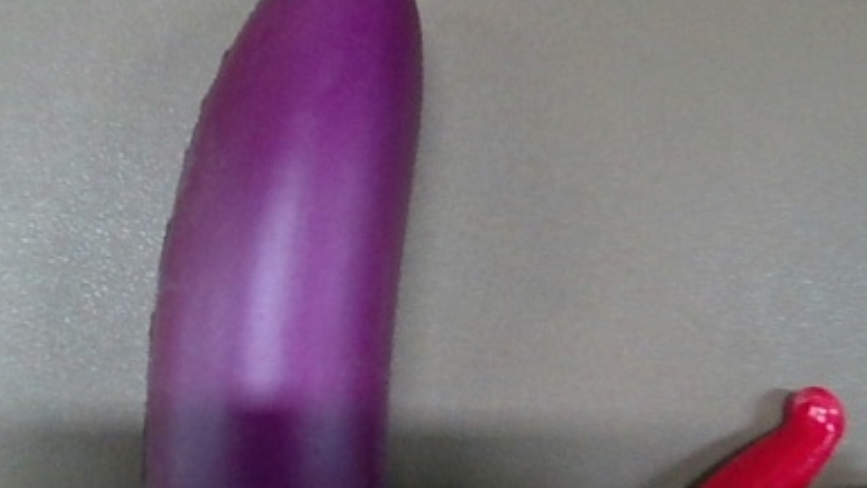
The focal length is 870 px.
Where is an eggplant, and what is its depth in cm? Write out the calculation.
Pixel: (272, 331)
Endpoints: (152, 361), (390, 371)
Size in pixels = √((390 − 152)² + (371 − 361)²) = 238 px
Actual size ≈ 3.4 cm
Depth = focal length × actual size / size in pixels = 870 × 3.4 / 238 = 12.4 cm
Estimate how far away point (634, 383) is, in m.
0.18
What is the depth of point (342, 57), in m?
0.12
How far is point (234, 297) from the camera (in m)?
0.12
